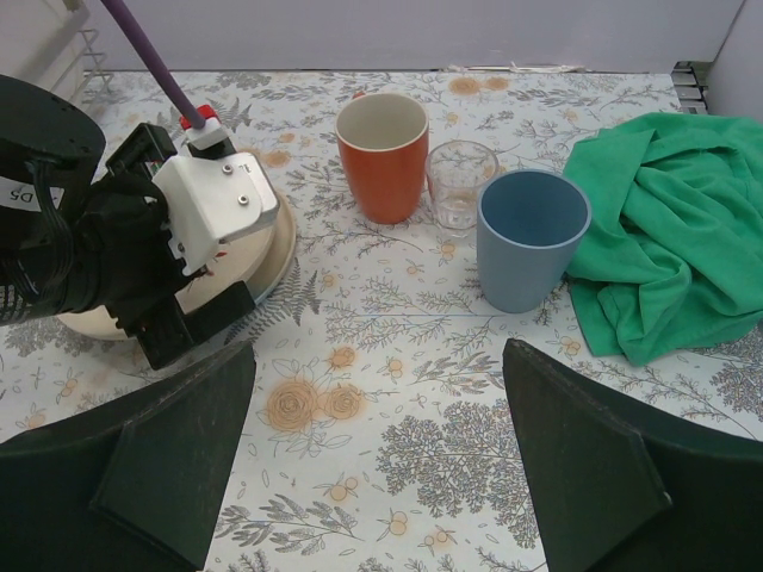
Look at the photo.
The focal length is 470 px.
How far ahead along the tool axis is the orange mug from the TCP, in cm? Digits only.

31.7

